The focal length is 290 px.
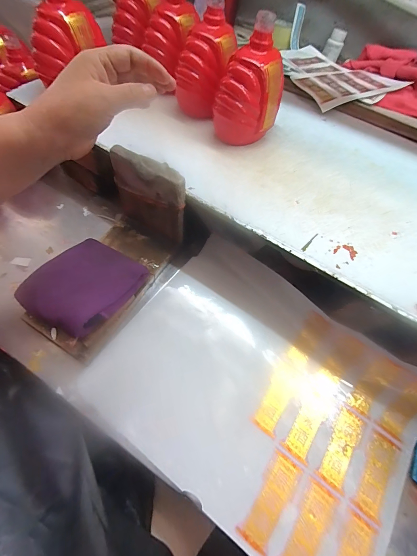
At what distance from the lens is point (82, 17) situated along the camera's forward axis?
398 mm

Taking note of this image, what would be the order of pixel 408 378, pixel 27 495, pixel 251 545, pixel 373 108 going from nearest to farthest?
1. pixel 27 495
2. pixel 251 545
3. pixel 408 378
4. pixel 373 108

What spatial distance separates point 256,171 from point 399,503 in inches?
18.32

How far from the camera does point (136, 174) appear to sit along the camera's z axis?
40.3cm

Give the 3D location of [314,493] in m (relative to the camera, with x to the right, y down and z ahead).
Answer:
(0.123, 0.250, 0.358)

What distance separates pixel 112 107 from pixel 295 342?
39.3 centimetres

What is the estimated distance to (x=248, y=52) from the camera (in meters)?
0.385

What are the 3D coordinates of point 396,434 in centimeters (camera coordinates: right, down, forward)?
(24.6, 20.2, 39.7)

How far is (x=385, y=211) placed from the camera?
418 mm

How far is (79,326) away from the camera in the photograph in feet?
1.187

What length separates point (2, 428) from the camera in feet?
0.799

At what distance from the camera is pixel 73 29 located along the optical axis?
15.97 inches

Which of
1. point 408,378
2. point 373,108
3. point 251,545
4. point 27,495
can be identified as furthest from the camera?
point 373,108

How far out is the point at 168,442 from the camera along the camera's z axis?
36.5 centimetres

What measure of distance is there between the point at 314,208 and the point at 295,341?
202mm

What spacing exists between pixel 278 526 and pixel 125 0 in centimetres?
79.6

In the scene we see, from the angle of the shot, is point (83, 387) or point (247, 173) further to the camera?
point (247, 173)

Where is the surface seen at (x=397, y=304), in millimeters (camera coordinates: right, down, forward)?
(222, 29, 345)

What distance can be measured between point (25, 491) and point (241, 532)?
0.241m

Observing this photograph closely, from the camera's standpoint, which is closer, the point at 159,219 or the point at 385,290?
the point at 385,290

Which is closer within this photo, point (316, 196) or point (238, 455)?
point (238, 455)

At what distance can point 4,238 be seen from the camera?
0.482m

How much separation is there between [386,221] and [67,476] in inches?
18.46
